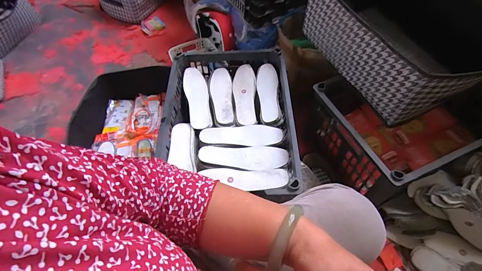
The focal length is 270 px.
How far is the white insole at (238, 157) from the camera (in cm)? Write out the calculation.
Edges: (198, 158), (289, 159)
Real span ~ 23.4 cm
Span in the image = sqrt((289 - 198)**2 + (159 - 158)**2) = 91 px
Depth = focal length * real span / span in the image = 270 * 23.4 / 91 = 69.4 cm
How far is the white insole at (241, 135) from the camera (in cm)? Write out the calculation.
Edges: (199, 135), (284, 135)
Real span ~ 23.3 cm
Span in the image = 284 - 199 = 85 px
Depth = focal length * real span / span in the image = 270 * 23.3 / 85 = 74.0 cm
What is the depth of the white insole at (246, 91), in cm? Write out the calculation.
Edges: (243, 64), (246, 125)
Real span ~ 18.6 cm
Span in the image = sqrt((246 - 243)**2 + (125 - 64)**2) = 61 px
Depth = focal length * real span / span in the image = 270 * 18.6 / 61 = 82.3 cm
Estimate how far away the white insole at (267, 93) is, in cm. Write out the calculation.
Edges: (266, 63), (271, 123)
Real span ~ 18.2 cm
Span in the image = sqrt((271 - 266)**2 + (123 - 63)**2) = 60 px
Depth = focal length * real span / span in the image = 270 * 18.2 / 60 = 81.9 cm
